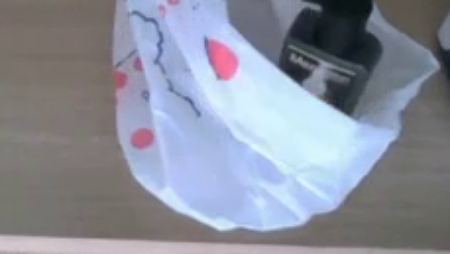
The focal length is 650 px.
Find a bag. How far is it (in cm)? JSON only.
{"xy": [246, 152], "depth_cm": 43.9}
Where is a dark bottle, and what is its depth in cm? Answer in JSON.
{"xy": [331, 54], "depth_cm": 43.3}
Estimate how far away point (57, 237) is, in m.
0.47
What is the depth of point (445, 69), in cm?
55.7
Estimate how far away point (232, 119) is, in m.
0.42
